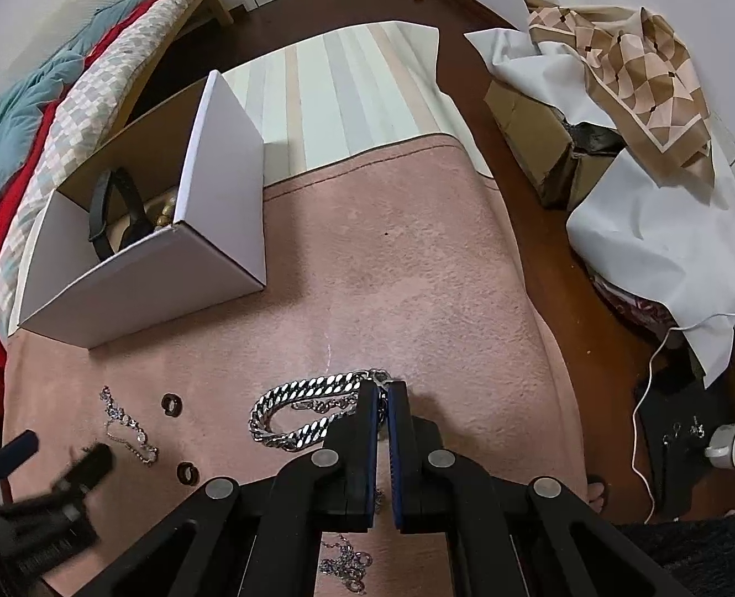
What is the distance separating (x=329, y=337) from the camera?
15.3 centimetres

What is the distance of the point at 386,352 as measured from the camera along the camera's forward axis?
14.5 centimetres

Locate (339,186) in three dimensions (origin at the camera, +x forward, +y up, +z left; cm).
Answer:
(18.1, 6.2, 1.6)

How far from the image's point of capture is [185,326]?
17.5 centimetres

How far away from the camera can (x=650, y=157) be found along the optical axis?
0.342 metres

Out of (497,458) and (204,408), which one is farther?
(204,408)

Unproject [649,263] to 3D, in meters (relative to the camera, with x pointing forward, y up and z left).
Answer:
(0.361, 0.052, -0.401)

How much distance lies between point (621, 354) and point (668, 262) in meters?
0.206

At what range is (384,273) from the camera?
0.516 ft

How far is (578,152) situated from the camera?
0.420 meters

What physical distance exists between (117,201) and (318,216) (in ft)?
0.600

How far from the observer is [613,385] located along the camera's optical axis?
46.1 cm

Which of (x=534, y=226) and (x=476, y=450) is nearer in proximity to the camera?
(x=476, y=450)

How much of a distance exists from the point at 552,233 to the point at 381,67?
0.503 meters

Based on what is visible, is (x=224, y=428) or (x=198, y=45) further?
(x=198, y=45)

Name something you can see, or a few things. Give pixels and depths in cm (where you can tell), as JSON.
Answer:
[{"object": "black band", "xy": [114, 210]}, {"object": "striped mat", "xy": [351, 89], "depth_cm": 21.2}, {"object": "pink mat", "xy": [412, 271], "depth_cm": 15.5}, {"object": "cup", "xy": [730, 445]}, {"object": "thin necklace", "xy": [346, 564]}, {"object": "thick silver chain", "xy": [296, 415]}]

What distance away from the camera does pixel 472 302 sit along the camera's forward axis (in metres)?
0.143

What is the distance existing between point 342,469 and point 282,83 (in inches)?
11.09
